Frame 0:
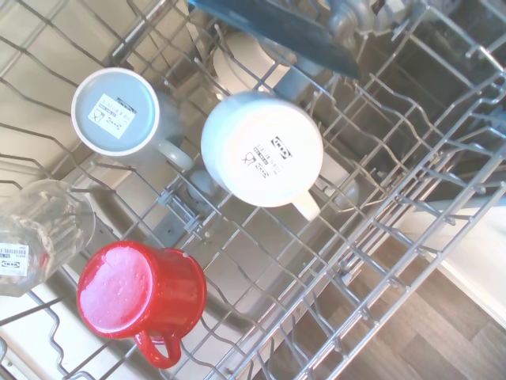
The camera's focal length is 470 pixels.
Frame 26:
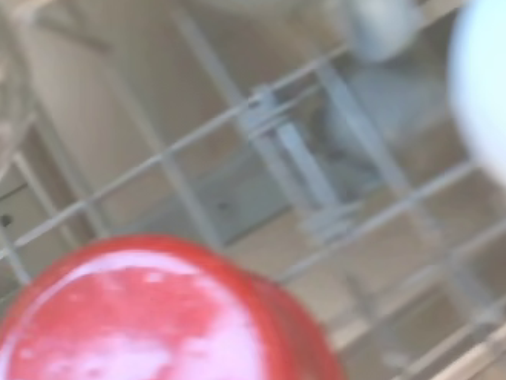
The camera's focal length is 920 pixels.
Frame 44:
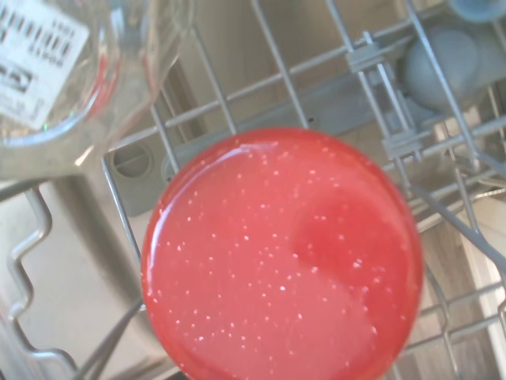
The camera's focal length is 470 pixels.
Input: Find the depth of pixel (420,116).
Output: Approximately 23.3 centimeters
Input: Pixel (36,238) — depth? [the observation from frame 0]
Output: Approximately 39.3 centimeters
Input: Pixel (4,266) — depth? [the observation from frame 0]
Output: Approximately 37.5 centimeters
